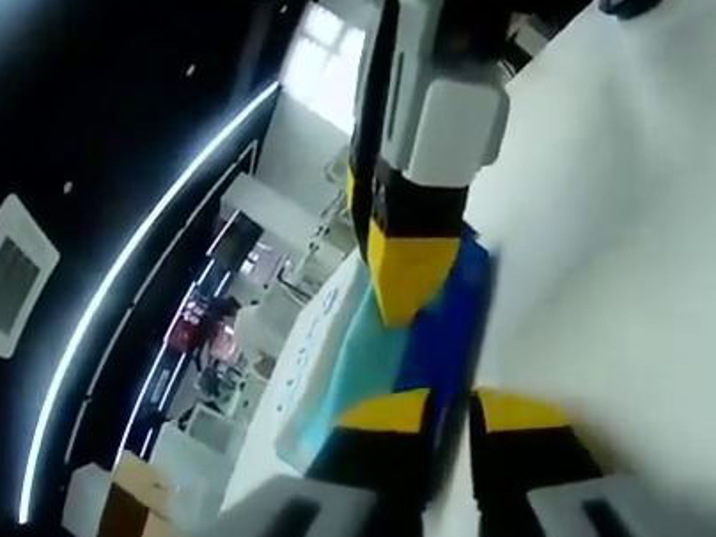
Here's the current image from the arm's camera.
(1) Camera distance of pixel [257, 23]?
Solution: About 337.8 centimetres
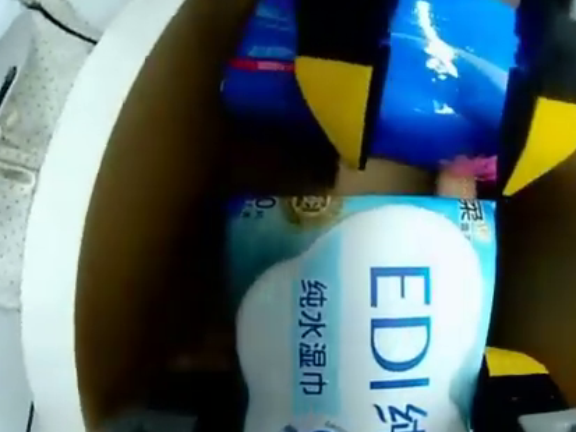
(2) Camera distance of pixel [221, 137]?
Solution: About 13.1 centimetres
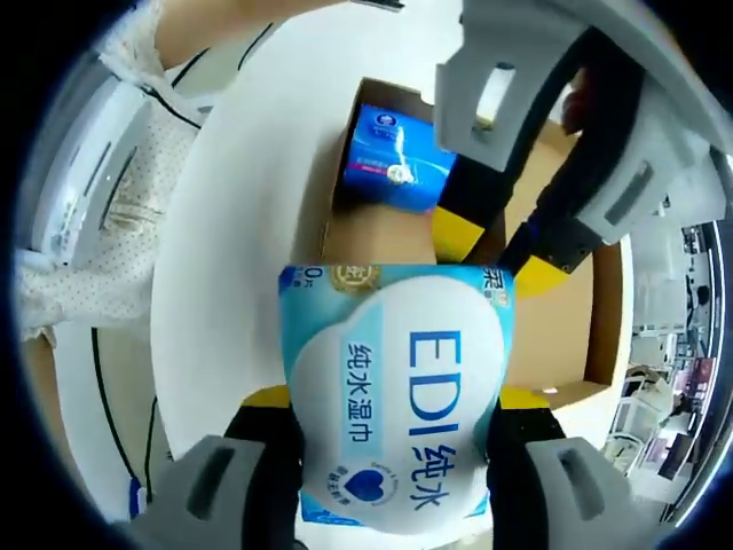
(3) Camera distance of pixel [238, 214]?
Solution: About 21.4 centimetres
